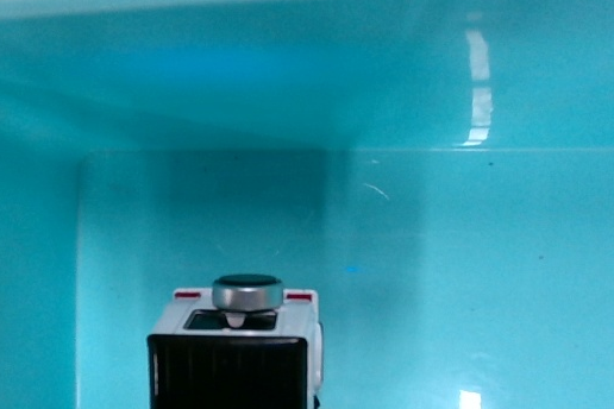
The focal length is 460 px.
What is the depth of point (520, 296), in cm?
17.4
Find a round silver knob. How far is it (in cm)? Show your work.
Location: (238, 293)
Edge pixels: (212, 293), (282, 293)
Size in pixels = 282 - 212 = 70 px
True size ≈ 2.1 cm
Depth = focal length * true size / size in pixels = 460 * 2.1 / 70 = 13.8 cm
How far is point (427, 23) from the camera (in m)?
0.105
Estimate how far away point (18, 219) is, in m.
0.176
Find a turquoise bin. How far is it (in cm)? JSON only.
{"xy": [423, 152], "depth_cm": 18.0}
